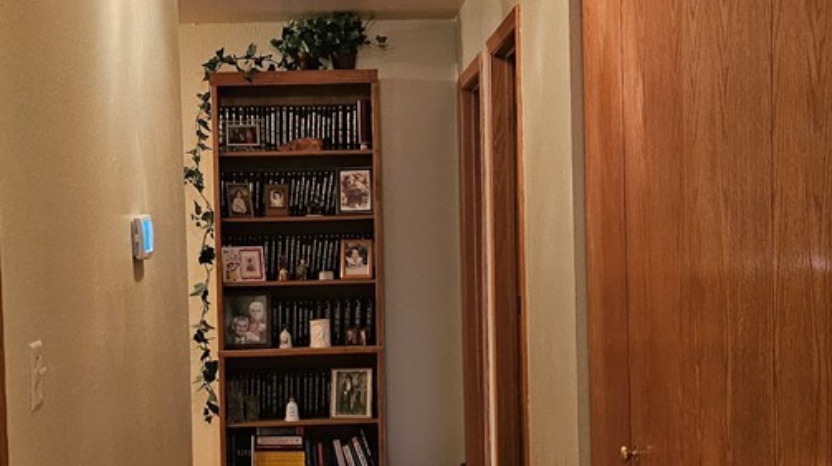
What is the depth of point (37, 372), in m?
2.04
